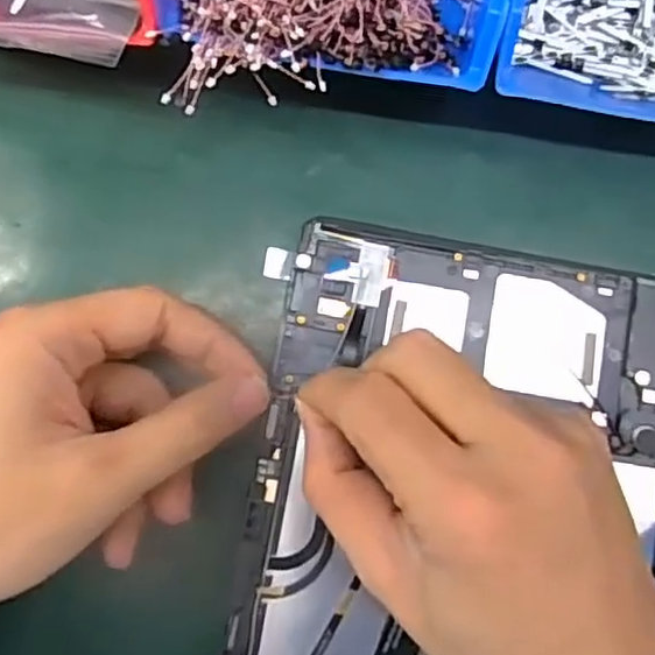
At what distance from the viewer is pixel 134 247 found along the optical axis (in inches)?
12.09

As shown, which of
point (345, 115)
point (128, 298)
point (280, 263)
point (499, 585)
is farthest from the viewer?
point (345, 115)

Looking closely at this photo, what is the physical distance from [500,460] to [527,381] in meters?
0.063

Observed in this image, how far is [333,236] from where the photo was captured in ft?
0.902

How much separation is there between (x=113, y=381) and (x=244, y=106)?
123 millimetres

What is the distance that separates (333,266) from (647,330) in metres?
0.119

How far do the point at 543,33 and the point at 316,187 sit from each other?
0.117 metres

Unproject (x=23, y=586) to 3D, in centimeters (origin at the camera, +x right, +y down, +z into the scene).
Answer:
(-8.6, 7.3, 23.1)

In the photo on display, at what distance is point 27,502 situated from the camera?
224 millimetres

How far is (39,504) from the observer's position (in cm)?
22.5

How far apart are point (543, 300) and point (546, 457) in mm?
73

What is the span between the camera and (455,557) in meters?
0.205

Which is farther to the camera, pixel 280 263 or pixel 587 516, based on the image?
pixel 280 263

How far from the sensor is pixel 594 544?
215 mm

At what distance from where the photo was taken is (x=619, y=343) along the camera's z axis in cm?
26.9

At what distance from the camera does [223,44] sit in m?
0.259

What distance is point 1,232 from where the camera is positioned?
0.303 m

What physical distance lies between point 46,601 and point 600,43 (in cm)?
31.6

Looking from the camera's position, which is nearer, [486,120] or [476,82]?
[476,82]

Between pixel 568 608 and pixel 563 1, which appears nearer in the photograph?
pixel 568 608

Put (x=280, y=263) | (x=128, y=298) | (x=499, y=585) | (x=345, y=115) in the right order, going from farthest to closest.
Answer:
(x=345, y=115)
(x=280, y=263)
(x=128, y=298)
(x=499, y=585)

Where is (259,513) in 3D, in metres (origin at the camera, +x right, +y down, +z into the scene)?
(-0.023, 0.064, 0.270)

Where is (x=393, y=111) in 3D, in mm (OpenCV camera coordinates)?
(29, -95, 314)
